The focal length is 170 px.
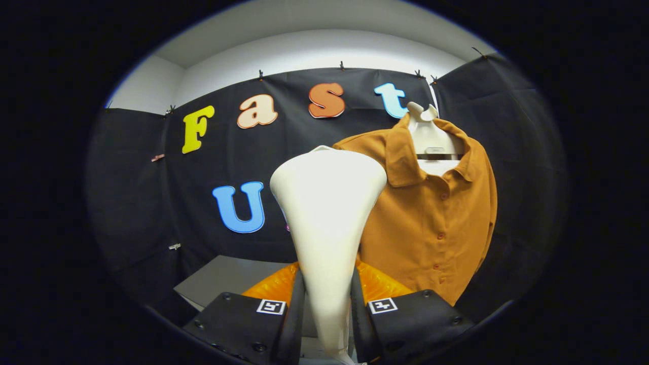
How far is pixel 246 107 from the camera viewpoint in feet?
2.495

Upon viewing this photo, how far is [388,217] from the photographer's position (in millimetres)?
288

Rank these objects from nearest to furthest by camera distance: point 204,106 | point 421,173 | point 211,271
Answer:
point 421,173, point 211,271, point 204,106

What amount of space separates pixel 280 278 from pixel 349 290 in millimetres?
51

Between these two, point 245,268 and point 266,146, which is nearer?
point 245,268

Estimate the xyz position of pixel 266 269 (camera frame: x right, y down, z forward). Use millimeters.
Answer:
(-193, 292, 440)

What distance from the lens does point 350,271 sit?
4.17 inches

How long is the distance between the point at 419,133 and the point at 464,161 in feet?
0.390

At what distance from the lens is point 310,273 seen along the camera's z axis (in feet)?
0.342

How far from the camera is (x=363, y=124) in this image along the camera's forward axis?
812mm

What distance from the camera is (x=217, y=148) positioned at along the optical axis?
0.772 m

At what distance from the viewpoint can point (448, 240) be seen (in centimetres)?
27.0

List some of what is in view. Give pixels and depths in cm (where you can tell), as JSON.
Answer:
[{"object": "shirt", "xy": [436, 222], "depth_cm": 27.8}, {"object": "steamer", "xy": [329, 213]}]

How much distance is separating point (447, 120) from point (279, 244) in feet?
4.420

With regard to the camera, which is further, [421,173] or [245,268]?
[245,268]

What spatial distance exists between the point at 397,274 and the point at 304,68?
1.219 m

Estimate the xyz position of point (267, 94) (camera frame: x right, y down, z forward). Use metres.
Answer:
(-0.343, -0.624, 0.761)

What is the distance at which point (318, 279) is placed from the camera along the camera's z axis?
0.100m
